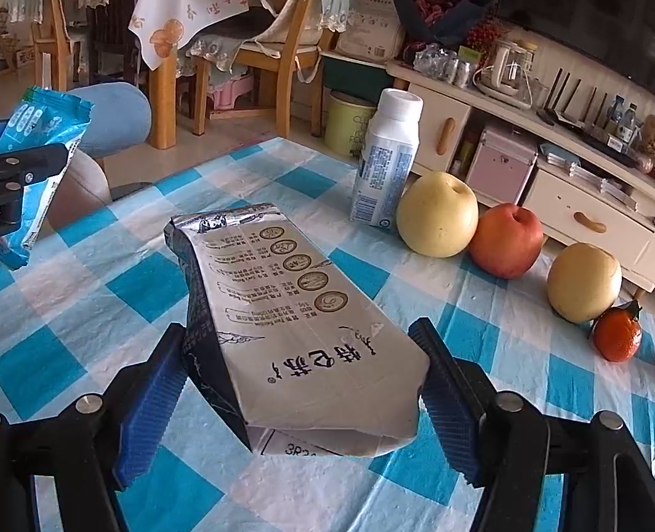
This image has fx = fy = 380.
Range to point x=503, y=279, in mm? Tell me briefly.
Point x=503, y=279 has a depth from the camera of 356 mm.

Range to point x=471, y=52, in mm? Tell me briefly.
Point x=471, y=52 has a depth from the camera of 1186 mm.

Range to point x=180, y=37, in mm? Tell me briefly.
Point x=180, y=37 has a depth from the camera of 1047 mm.

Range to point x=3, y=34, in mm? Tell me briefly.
Point x=3, y=34 has a depth from the camera of 1749 mm.

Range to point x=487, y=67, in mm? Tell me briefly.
Point x=487, y=67 has a depth from the camera of 1148 mm.

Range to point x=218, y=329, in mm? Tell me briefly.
Point x=218, y=329 has a depth from the camera of 106 mm.

